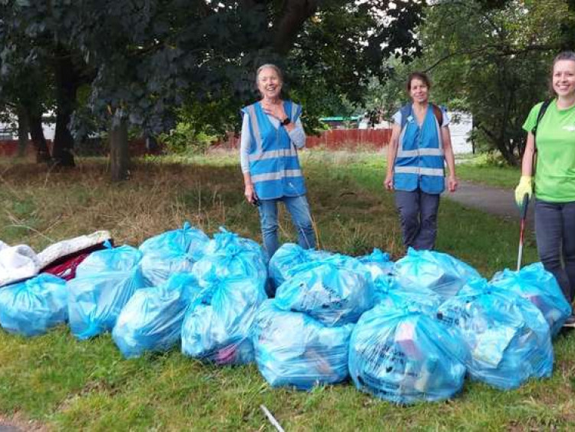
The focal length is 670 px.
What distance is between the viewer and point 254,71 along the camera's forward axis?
23.1 feet

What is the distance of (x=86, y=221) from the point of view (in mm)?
8057

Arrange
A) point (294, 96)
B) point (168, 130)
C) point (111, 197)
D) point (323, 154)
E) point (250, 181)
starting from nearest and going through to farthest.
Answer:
point (250, 181)
point (168, 130)
point (111, 197)
point (294, 96)
point (323, 154)

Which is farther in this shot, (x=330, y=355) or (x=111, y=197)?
(x=111, y=197)

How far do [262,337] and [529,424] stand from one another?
1.40 meters

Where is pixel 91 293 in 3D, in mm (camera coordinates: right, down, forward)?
(-1291, 509, 4370)

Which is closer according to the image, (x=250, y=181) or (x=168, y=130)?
(x=250, y=181)

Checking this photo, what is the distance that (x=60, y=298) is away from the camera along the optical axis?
179 inches

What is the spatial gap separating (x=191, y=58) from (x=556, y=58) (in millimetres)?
3862

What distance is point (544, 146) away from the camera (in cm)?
419

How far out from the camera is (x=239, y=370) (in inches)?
148

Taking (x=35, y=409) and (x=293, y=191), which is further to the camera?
(x=293, y=191)

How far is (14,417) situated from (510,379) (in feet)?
8.58

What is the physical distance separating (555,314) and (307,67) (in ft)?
31.8

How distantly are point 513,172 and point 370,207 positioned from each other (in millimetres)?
11964

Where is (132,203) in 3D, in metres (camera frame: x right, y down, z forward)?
(-2.01, -0.16, 8.59)

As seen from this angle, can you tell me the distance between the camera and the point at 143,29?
21.6ft

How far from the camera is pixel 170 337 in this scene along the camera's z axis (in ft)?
13.0

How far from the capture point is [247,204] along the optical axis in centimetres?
871

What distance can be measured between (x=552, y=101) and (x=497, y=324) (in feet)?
5.11

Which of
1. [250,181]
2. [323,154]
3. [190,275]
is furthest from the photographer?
[323,154]

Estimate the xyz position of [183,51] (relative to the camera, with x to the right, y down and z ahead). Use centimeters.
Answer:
(-108, -171, 691)

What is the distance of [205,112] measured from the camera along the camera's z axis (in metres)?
13.4
